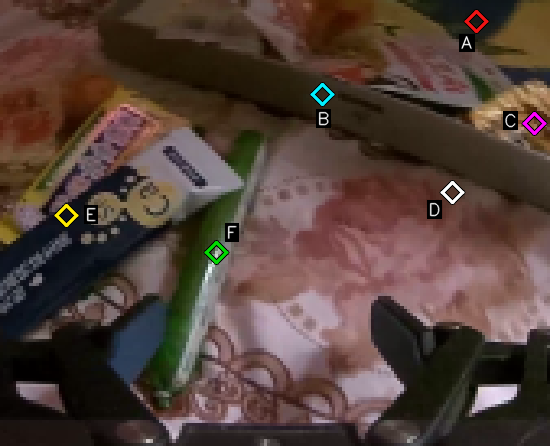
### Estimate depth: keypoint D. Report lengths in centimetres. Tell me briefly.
Looks like 21.9 cm.

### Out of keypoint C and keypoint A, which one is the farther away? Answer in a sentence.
Keypoint A is the farther one.

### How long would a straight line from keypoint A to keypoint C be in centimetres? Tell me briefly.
Roughly 15.8 cm in a straight line.

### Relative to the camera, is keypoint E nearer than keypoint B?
yes

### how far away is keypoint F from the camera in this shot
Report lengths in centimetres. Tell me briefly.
Around 18.2 cm.

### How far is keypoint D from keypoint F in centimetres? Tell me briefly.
approx 12.7 cm

